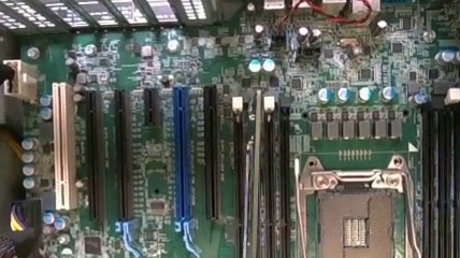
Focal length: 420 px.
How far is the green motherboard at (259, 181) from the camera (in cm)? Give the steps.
True size ≈ 26.9 cm
Endpoints: (27, 181), (422, 182)
Apparent size = √((422 − 27)² + (182 − 181)²) = 395 px
Distance from the camera = focal length × true size ÷ apparent size = 420 × 26.9 ÷ 395 = 28.6 cm
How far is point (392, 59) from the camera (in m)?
0.280
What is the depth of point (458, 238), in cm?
27.6
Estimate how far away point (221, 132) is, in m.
0.291
